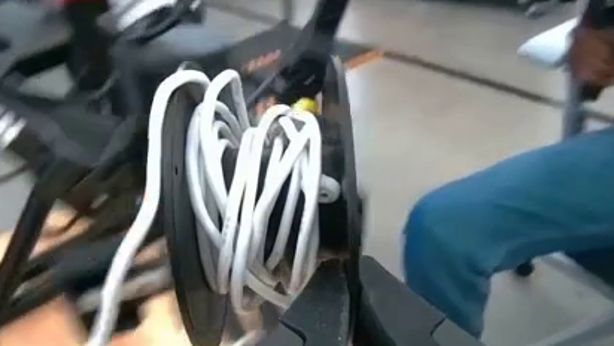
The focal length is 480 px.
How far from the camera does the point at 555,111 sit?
2.06 metres

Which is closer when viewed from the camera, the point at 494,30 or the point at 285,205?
the point at 285,205

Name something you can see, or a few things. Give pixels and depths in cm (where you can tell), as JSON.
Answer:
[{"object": "seated person", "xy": [573, 222], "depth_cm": 66.5}, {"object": "black spool", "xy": [185, 209]}]

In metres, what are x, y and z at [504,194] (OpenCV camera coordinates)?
(0.287, 0.032, 0.699)

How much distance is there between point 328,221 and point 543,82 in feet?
7.96

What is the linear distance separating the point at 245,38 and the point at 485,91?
1689mm

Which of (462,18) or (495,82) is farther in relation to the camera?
(462,18)

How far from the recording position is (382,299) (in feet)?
0.26

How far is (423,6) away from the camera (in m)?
3.33

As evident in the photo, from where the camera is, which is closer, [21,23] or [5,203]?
[21,23]

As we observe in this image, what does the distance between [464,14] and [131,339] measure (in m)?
3.11

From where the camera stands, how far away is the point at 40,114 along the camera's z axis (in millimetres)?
332

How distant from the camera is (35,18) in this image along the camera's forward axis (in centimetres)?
97.7

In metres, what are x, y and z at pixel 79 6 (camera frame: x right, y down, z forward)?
(-0.221, -0.161, 0.474)

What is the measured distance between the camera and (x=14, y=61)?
33.22 inches

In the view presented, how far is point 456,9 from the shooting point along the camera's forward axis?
3.19 meters

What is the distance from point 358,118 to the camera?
225.1 cm

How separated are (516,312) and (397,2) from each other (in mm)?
2722
